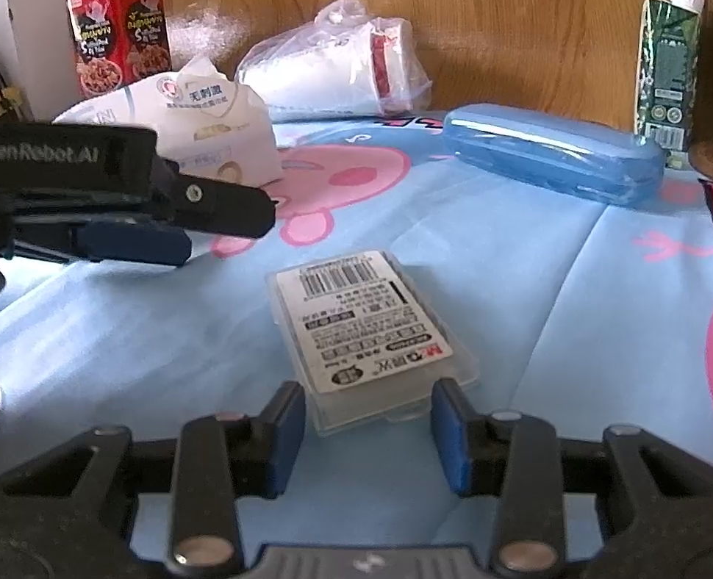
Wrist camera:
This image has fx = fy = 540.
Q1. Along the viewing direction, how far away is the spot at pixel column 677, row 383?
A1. I'd estimate 6.4 in.

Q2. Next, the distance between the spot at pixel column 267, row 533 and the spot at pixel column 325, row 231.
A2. About 7.1 in, straight-line.

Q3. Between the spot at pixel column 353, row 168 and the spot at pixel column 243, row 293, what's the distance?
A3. Looks like 6.0 in.

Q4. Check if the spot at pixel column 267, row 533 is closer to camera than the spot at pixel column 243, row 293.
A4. yes

